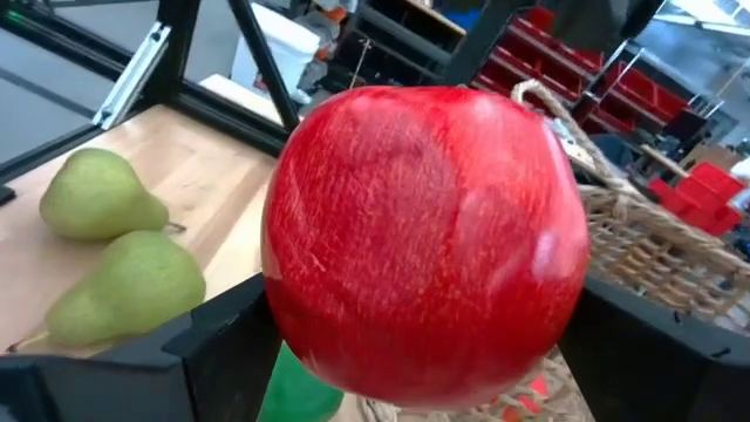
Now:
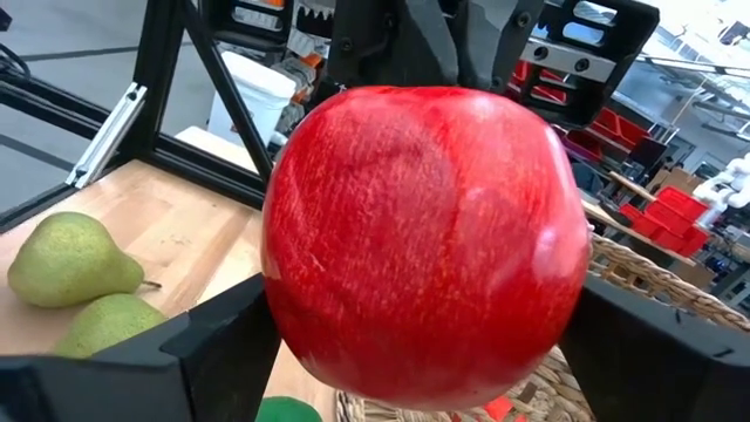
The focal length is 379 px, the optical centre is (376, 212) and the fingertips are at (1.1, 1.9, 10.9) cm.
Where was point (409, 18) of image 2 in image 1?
out of view
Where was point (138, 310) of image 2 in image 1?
[165, 247]
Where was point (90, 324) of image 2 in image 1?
[118, 257]
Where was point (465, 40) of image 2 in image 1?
out of view
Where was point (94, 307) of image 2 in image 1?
[122, 242]
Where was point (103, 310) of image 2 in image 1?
[131, 245]
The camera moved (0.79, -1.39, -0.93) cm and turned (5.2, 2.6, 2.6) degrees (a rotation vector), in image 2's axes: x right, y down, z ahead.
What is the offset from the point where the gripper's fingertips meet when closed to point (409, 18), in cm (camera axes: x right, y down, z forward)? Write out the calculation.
Match in image 1: out of view, so can't triangulate
Estimated depth ≈ 11.1 cm
Right of the camera = (x − centre x) × depth / focal length = (409 − 376) × 11.1 / 379 = 1.0 cm
Down from the camera = (y − centre y) × depth / focal length = (18 − 212) × 11.1 / 379 = -5.7 cm
Offset = (right, down, depth) − fingertips = (1.0, -5.7, 11.1) − (1.1, 1.9, 10.9) = (-0.1, -7.6, 0.2) cm
If I closed now, would that point be between the fingertips? no
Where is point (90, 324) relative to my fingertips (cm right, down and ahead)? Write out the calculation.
Match in image 1: (118, 257)
Lens distortion: small
With the camera's turn undone = (118, 257) rotated by (-5.2, -2.6, -2.6) degrees = (91, 307)
Shift in y = 307 − 324 = -17 px
Pixels from centre = 307 − 212 = 95 px
Depth = (focal length × move down − pixels from centre × move ahead) / shift = (379 × (-1.39) − 95 × (-0.93)) / (-17) = (-526.81 − (-88.35)) / (-17) = -438.46 / (-17) = 25.8 cm
Right of the camera ≈ -19.7 cm
Down from the camera ≈ 7.7 cm
Offset = (right, down, depth) − fingertips = (-19.7, 7.7, 25.8) − (1.1, 1.9, 10.9) = (-20.8, 5.8, 14.9) cm
If I closed now, would that point be between the fingertips? no
